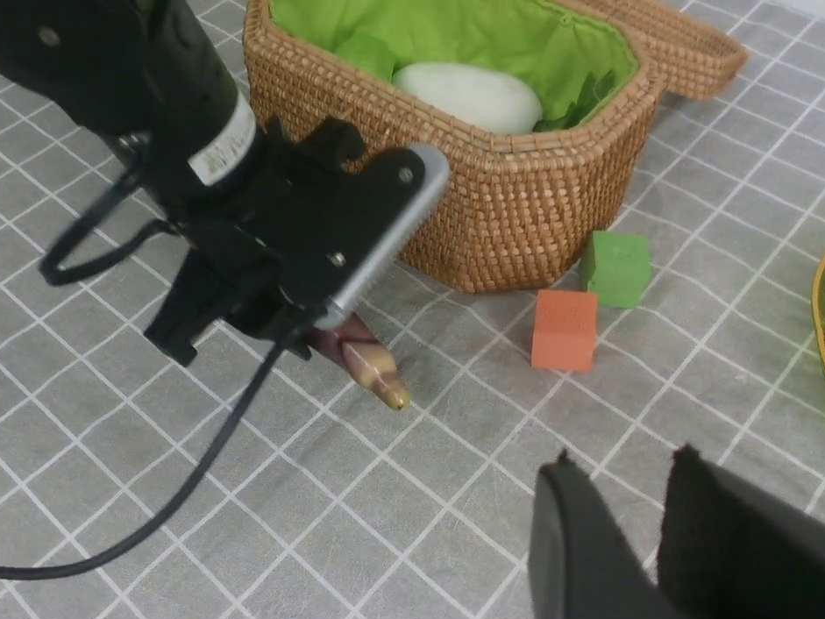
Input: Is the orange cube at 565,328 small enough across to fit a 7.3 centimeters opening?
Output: Yes
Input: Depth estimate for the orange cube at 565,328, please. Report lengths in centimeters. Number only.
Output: 48.1
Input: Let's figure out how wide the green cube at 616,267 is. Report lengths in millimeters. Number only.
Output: 49
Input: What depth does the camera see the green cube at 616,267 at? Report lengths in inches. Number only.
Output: 20.0
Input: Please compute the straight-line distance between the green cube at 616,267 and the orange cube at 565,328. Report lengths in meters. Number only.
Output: 0.062
